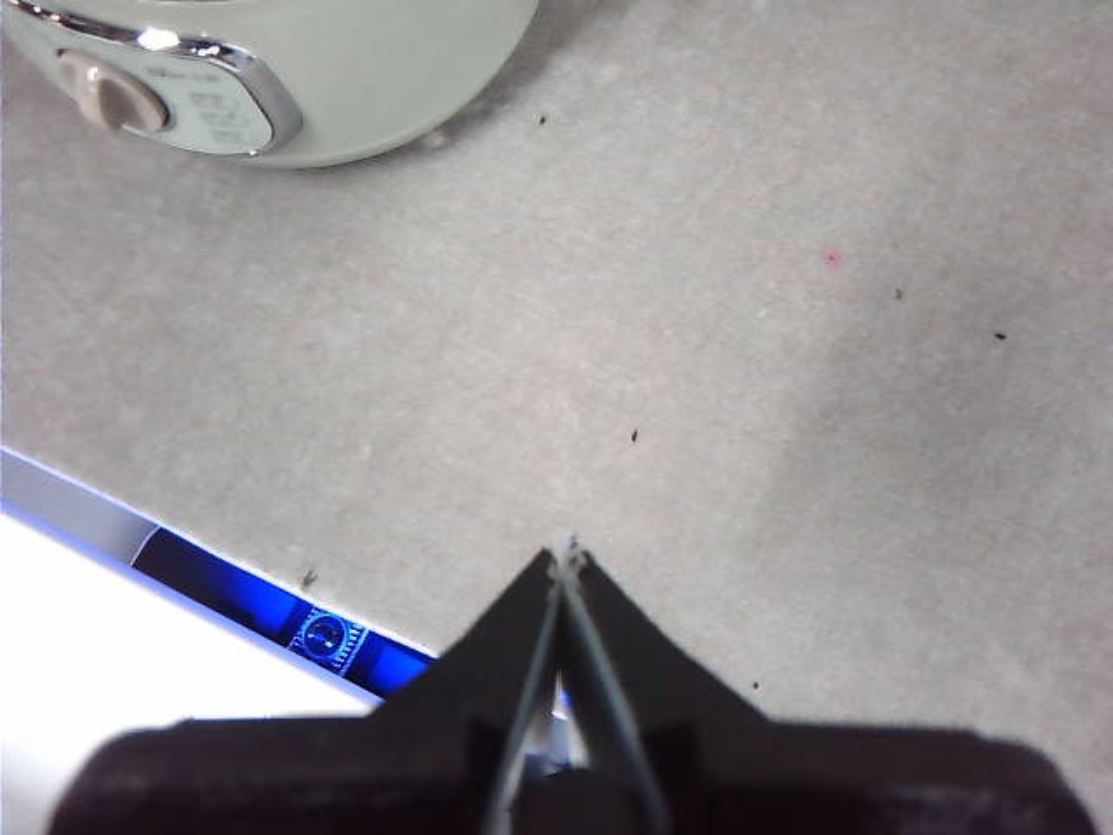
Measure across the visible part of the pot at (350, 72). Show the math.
Physical size ~ 17.8 cm
Opposite edges: (54, 84), (487, 84)
Size in pixels = 487 - 54 = 433 px
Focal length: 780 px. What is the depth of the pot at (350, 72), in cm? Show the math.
Distance from the camera = focal length * physical size / size in pixels = 780 * 17.8 / 433 = 32.1 cm
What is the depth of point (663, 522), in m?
0.37
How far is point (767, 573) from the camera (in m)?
0.37
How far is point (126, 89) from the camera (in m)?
0.30
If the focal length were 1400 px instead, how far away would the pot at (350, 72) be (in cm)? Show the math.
Distance from the camera = focal length * physical size / size in pixels = 1400 * 17.8 / 433 = 57.6 cm
